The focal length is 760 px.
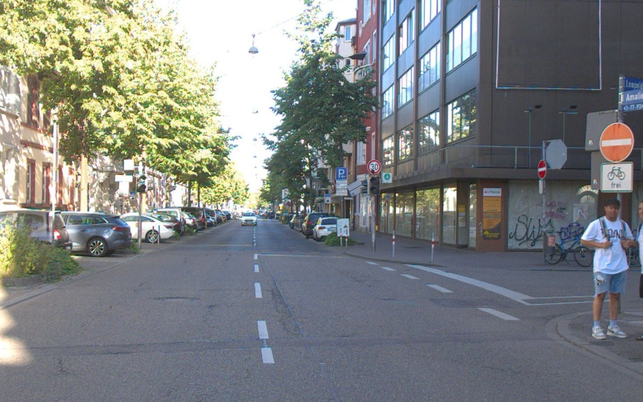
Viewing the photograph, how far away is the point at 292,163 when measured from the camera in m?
63.0

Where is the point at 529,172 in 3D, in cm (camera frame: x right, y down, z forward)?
(783, -103, 2928)

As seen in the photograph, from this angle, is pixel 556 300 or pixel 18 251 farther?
pixel 18 251

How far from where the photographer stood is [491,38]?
29884 mm

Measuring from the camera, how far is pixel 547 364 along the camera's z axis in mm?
8197

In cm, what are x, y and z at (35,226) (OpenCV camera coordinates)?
(-622, 52, 1621)

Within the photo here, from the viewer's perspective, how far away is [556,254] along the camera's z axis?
24.9 meters

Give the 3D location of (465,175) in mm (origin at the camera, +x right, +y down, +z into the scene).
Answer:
(5555, -941, 29863)

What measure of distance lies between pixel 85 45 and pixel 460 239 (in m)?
17.2

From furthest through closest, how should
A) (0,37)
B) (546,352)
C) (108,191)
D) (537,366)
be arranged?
1. (108,191)
2. (0,37)
3. (546,352)
4. (537,366)

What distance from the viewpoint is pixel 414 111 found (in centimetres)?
4192

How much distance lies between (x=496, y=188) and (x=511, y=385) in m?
23.5

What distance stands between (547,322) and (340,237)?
27.3 meters

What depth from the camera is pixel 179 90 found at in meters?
42.6

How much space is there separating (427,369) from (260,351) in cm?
184

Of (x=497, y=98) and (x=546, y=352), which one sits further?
(x=497, y=98)

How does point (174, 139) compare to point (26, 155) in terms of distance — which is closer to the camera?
point (26, 155)

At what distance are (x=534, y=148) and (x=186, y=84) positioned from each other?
19632 millimetres

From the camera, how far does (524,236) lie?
30.1m

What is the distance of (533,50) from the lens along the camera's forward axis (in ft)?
98.6

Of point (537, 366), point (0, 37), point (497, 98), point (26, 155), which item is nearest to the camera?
point (537, 366)

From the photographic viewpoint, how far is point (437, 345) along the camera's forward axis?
9060 millimetres

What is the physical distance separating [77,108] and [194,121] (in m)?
14.4
